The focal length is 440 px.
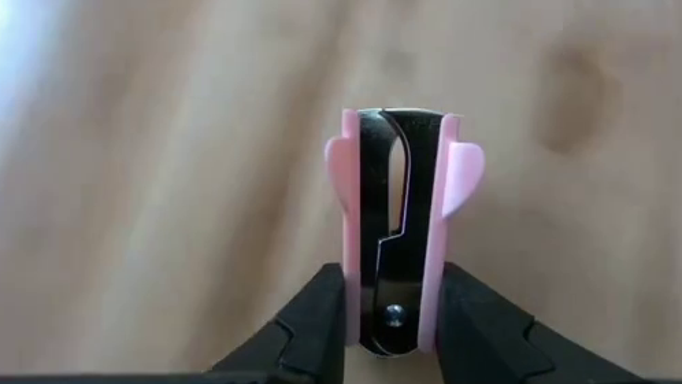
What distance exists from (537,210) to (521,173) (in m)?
0.01

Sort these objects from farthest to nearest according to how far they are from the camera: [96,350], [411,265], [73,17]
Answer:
[73,17]
[96,350]
[411,265]

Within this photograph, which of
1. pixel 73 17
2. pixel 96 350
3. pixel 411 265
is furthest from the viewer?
pixel 73 17

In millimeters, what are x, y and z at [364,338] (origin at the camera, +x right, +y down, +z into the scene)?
(5, 31, 94)

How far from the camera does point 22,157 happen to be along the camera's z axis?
4.99 inches

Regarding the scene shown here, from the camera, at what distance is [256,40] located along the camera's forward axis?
5.19 inches

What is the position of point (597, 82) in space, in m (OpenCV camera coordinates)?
(0.072, -0.030, 0.124)

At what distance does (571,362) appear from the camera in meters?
0.06

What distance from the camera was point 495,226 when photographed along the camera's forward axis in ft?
0.38

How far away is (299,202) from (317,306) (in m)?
0.04

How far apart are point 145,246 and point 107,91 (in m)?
0.05

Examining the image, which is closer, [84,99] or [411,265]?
[411,265]

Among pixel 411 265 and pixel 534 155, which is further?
pixel 534 155

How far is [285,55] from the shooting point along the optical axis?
13.0 centimetres

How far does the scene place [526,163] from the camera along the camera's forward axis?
0.12m

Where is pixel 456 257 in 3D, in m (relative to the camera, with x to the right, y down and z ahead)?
(0.030, 0.017, 0.115)

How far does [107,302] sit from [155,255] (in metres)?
0.02

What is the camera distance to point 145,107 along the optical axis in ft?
0.42

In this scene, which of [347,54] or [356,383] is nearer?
[356,383]

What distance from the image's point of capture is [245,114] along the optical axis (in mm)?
127

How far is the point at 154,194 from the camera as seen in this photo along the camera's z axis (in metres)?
0.12

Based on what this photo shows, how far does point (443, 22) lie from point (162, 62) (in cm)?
8.3

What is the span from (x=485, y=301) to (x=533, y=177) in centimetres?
5.1
